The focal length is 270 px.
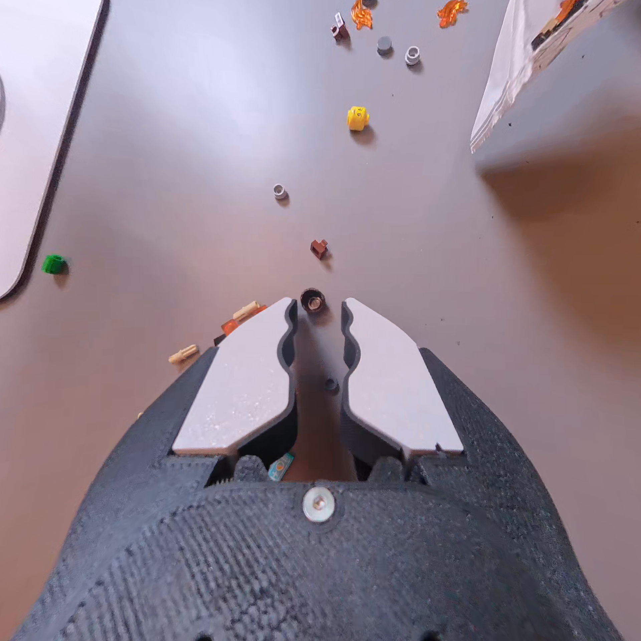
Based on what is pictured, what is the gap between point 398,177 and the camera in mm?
149

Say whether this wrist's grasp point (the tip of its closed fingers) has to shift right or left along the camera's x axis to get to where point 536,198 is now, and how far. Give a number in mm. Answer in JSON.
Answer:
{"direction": "right", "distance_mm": 114}

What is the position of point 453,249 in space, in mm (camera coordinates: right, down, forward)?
(71, -38, 145)

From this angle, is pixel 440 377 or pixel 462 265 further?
pixel 462 265

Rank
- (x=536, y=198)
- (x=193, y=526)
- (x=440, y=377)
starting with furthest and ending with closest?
1. (x=536, y=198)
2. (x=440, y=377)
3. (x=193, y=526)

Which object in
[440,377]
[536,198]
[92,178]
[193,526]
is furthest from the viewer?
[92,178]

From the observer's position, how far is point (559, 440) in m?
0.136

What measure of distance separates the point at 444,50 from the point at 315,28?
0.243 ft

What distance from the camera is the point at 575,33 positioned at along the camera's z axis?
0.241ft

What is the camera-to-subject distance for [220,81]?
16.0 centimetres

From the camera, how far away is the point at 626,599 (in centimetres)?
13.1

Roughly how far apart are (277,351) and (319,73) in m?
0.165

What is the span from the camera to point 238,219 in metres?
0.156

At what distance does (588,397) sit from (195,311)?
214 millimetres

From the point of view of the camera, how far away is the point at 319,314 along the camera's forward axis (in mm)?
150

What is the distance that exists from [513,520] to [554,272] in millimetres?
137

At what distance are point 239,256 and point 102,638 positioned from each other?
0.474 ft

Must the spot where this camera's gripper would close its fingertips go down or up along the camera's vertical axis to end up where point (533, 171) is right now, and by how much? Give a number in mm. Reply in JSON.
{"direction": "up", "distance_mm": 70}

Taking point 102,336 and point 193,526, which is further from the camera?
point 102,336

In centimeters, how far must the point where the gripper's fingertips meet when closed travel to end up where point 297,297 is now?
1.5

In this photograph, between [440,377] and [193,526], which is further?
[440,377]

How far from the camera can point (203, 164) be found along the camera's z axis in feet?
0.522

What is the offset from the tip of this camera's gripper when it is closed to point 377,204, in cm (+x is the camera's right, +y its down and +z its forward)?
(3.2, -5.5, 0.5)

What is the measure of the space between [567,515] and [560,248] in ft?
0.444

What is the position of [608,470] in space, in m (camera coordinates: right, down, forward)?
(0.143, 0.075, 0.134)

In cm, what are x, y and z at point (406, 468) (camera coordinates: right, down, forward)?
(2.1, 3.5, 6.4)

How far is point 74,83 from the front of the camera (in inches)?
6.42
